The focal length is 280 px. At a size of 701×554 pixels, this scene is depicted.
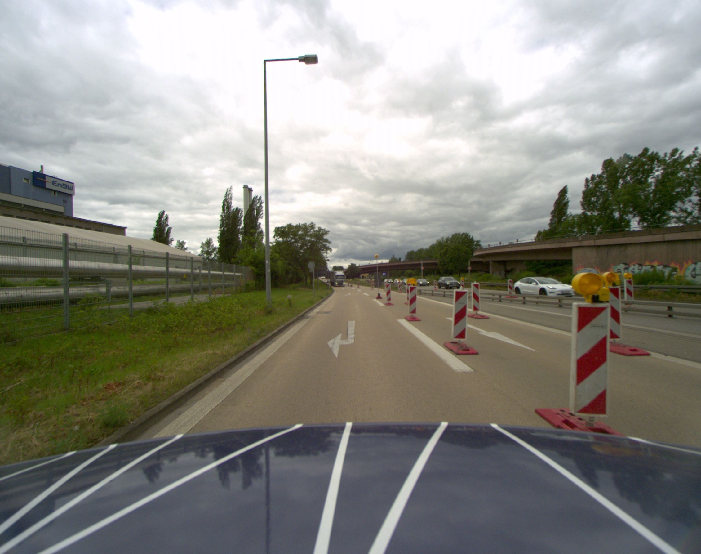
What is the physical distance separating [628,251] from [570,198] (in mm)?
44179

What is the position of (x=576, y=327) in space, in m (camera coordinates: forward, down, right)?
(2.51, 0.45, 2.00)

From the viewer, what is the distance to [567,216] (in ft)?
212

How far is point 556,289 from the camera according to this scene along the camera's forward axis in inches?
746

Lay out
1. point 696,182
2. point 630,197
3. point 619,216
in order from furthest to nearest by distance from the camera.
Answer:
1. point 619,216
2. point 630,197
3. point 696,182

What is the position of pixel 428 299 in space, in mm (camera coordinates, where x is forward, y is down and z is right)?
(21426, 1691, 5889)

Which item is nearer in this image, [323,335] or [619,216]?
[323,335]

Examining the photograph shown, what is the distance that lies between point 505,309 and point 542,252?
39.4 m

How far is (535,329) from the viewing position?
8.53m

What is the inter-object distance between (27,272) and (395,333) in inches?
359

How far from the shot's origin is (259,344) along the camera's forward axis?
23.5ft

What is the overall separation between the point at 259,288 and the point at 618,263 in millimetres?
38543

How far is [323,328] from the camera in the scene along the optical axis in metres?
9.95

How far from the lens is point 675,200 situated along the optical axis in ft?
133

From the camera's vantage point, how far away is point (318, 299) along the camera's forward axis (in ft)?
71.5

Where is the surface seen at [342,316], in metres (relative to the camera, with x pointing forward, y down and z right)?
(12.86, 1.82, -0.41)

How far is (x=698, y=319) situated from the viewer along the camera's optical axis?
8709 mm

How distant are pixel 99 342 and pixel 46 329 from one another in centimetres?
232

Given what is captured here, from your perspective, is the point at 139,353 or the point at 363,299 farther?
the point at 363,299

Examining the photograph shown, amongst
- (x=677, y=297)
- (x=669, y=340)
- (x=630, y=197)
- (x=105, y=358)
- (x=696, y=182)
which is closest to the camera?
(x=105, y=358)

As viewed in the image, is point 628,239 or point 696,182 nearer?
point 628,239

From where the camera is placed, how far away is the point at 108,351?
20.5ft

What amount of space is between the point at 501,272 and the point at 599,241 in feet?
114
